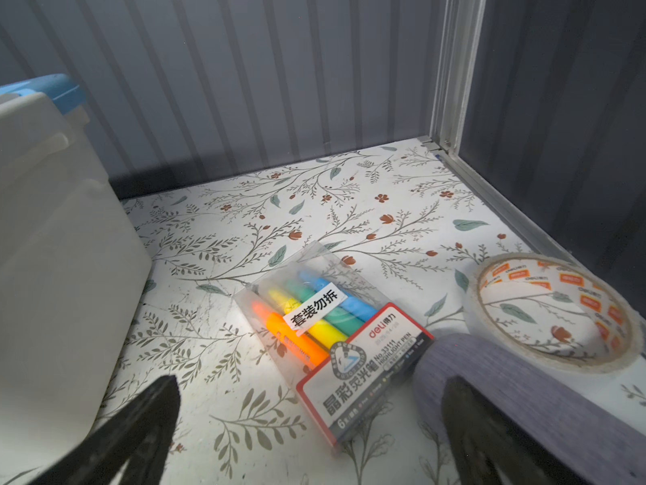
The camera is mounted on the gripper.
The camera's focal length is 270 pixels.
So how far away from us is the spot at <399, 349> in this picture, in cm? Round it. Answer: Approx. 19 cm
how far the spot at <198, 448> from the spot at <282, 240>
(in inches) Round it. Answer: Approx. 7 in
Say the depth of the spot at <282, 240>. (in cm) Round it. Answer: Approx. 31 cm
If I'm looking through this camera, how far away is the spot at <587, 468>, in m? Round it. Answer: Approx. 0.12 m
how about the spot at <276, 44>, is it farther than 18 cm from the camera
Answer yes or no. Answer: Yes
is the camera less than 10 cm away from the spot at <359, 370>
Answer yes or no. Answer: No
